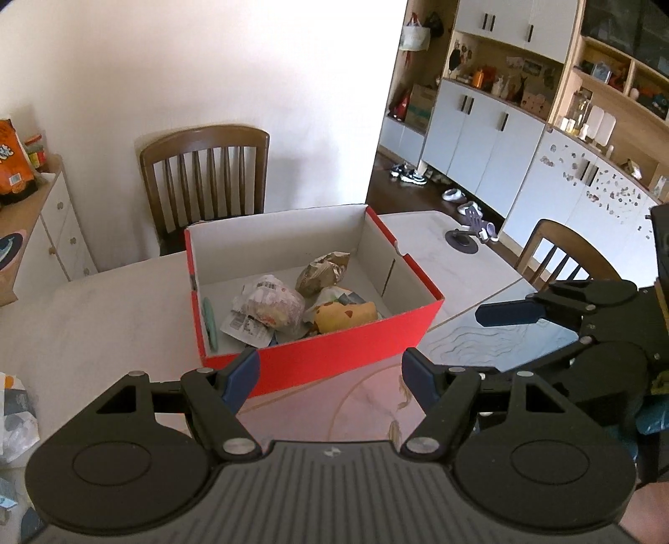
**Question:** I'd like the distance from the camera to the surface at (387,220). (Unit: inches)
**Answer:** 27.1in

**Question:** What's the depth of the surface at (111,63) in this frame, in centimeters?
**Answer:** 60.6cm

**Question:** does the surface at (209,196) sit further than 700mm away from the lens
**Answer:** Yes

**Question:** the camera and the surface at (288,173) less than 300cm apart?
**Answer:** Yes

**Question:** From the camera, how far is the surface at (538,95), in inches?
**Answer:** 63.9in

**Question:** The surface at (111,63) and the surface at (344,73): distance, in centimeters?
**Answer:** 84.0cm

